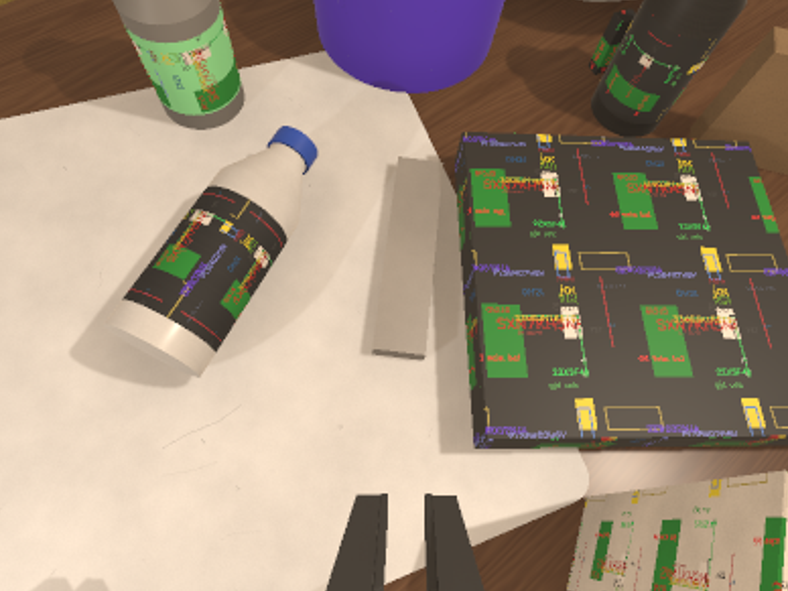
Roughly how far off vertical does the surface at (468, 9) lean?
1°

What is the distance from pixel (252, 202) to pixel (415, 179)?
11.7 centimeters

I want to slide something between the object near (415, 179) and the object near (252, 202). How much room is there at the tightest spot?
5.4 centimeters

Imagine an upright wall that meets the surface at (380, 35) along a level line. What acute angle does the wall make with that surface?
1°

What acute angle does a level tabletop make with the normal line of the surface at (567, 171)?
90°

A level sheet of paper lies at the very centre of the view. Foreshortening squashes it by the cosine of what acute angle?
23°

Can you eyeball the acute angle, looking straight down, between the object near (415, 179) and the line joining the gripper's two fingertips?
85°

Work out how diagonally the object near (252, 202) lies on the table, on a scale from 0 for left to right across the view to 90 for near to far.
65°

